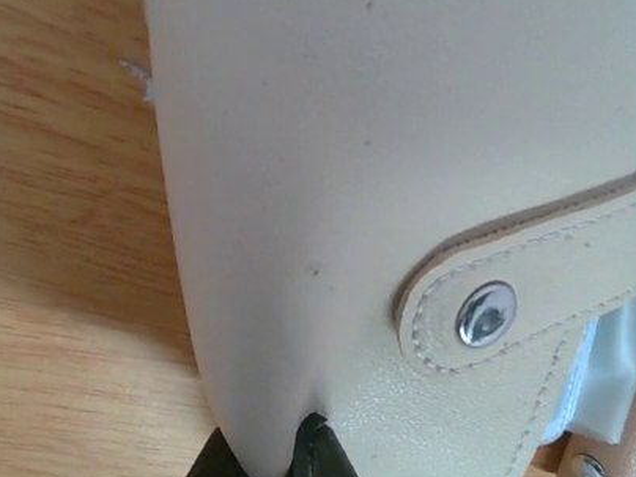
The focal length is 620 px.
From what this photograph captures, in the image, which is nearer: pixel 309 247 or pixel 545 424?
pixel 309 247

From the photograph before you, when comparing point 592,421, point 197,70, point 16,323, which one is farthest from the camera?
point 592,421

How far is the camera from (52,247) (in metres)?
0.084

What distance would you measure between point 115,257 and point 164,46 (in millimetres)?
34

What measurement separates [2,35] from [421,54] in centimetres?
4.9

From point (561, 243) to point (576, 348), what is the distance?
0.022m

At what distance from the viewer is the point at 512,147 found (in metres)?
0.074

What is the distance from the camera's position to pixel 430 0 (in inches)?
2.53

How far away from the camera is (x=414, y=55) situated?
0.217ft

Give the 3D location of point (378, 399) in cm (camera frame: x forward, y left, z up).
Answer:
(8.7, -0.8, -2.2)

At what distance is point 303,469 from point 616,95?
6.0cm

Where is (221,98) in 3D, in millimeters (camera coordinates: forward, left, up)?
(66, 10, 15)

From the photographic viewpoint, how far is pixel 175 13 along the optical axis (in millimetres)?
64

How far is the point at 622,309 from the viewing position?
10.2 cm

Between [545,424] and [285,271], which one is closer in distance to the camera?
[285,271]

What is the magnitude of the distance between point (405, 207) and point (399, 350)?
0.81 inches

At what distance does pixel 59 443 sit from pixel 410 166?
0.239ft

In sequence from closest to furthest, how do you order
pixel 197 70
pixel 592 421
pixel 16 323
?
pixel 197 70 → pixel 16 323 → pixel 592 421

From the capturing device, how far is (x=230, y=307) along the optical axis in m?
0.076

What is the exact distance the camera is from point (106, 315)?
3.57 inches

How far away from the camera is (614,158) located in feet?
0.265

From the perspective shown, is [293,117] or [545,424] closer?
[293,117]

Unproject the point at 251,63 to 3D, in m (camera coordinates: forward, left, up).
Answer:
(0.064, 0.007, 0.018)
